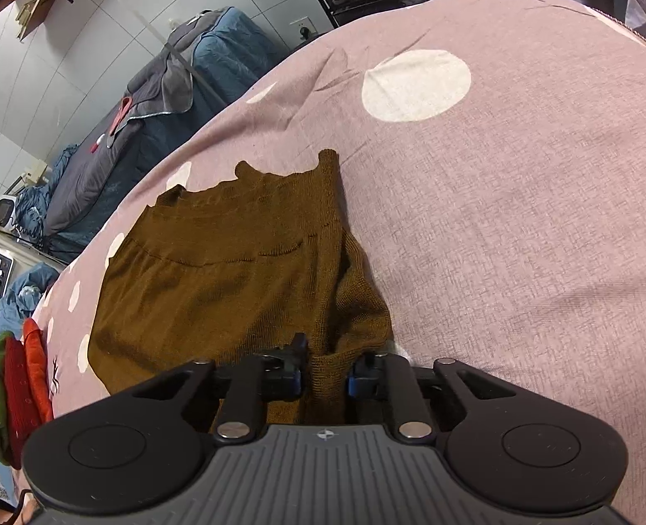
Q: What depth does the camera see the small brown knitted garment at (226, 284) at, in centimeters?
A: 21.3 centimeters
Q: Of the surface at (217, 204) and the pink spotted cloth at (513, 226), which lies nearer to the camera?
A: the pink spotted cloth at (513, 226)
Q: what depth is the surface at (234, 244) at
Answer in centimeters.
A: 23.1 centimeters
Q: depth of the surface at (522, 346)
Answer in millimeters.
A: 91 millimeters
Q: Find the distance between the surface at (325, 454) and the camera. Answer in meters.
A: 0.050 meters
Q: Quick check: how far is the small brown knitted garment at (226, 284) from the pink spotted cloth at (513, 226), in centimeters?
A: 18.2 centimeters
